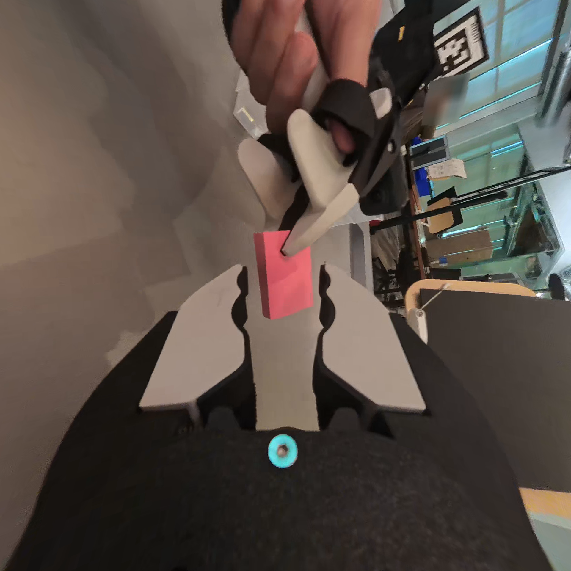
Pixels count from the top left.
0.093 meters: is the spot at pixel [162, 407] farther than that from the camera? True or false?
false
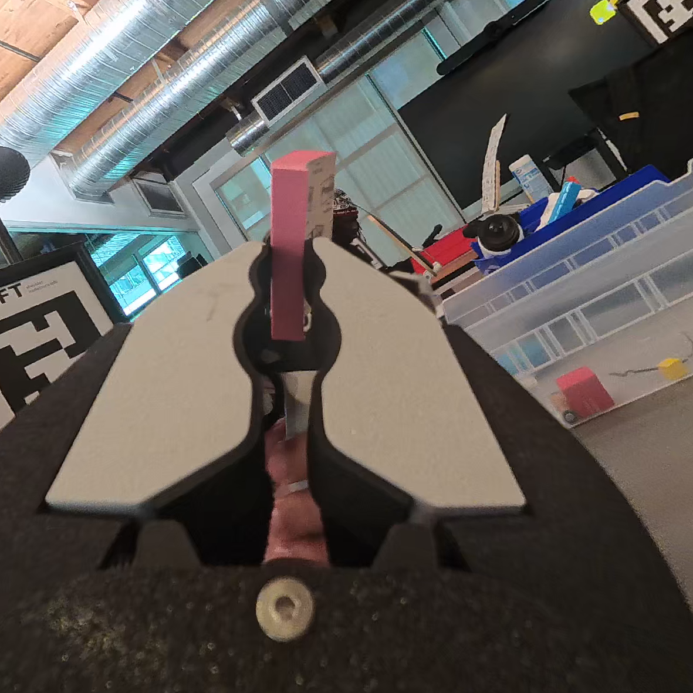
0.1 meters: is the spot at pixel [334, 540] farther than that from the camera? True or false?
true
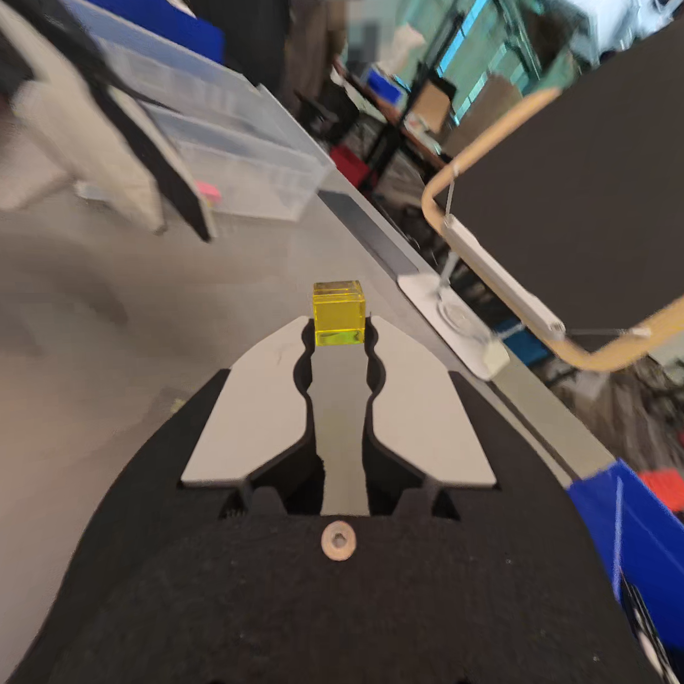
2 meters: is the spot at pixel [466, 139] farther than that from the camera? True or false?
true
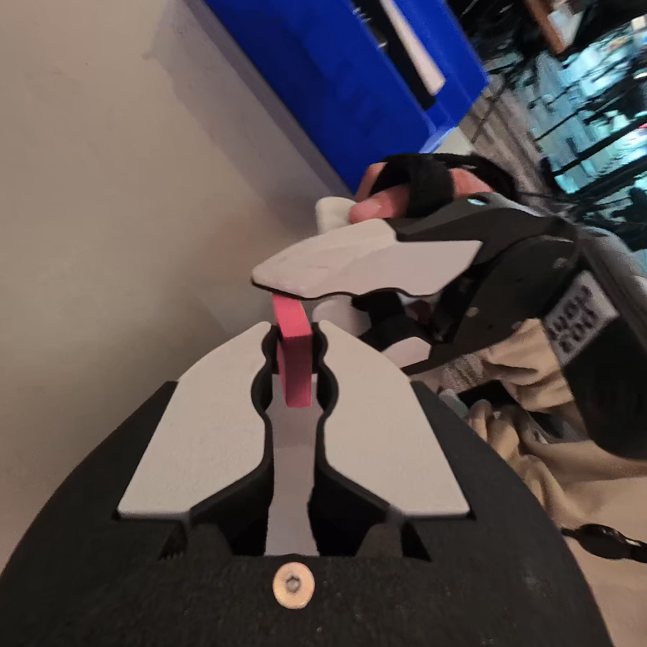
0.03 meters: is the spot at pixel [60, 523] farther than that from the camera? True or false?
true
